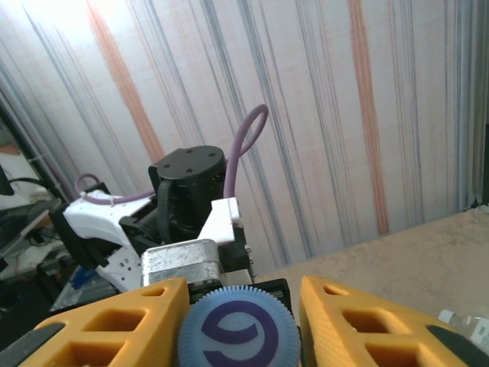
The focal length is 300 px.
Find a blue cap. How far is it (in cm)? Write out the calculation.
Location: (238, 329)
Edge pixels: (182, 326), (296, 326)
Span in the image = 296 - 182 = 114 px
Physical span ≈ 3.1 cm
Depth = focal length · physical span / span in the image = 300 · 3.1 / 114 = 8.2 cm
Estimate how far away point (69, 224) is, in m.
0.450
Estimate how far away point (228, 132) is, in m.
0.723
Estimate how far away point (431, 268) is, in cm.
67.4
